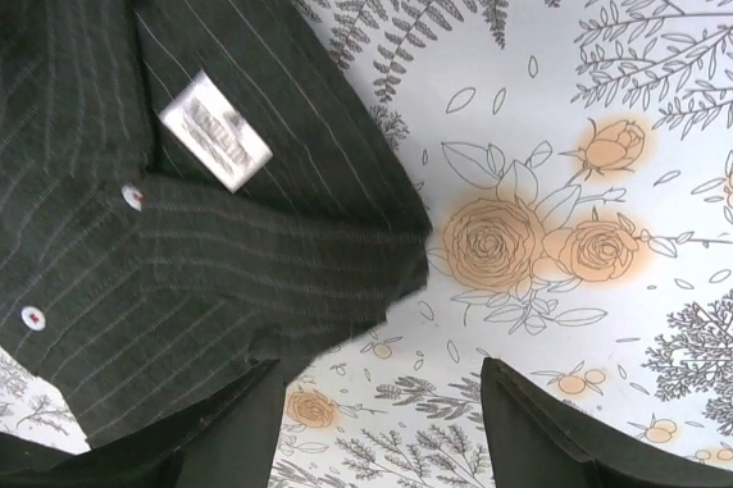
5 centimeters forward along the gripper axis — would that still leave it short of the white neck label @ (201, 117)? yes
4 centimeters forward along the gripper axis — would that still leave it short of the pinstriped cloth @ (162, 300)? yes
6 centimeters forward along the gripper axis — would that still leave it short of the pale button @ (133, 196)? yes
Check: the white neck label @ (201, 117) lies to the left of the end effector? yes
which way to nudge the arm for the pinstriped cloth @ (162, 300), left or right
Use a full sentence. With the gripper as reference, the pinstriped cloth @ (162, 300) sits to the left.
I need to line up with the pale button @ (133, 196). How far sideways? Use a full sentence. The horizontal offset in the image from the tool tip to the pale button @ (133, 196) is 10.6 centimeters left.
